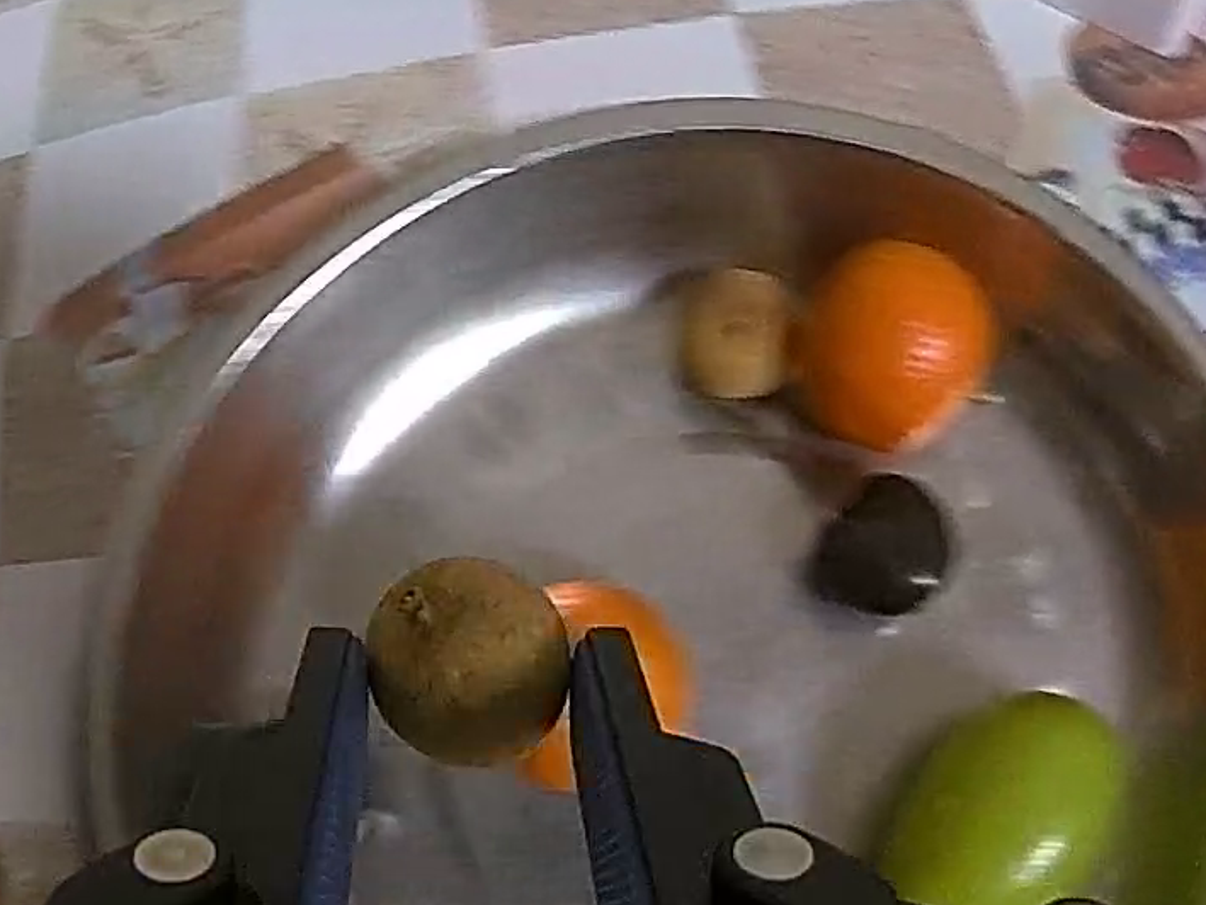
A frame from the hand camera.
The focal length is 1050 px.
Moving the kiwi over to the green fruit located at (1004,807) requires a horizontal shift in the frame to the right.
Toward the green fruit located at (1004,807), the dark fruit located at (876,546) must move in the image in this vertical direction: down.
To be horizontally centred in the photo, the dark fruit located at (876,546) would need to move left.
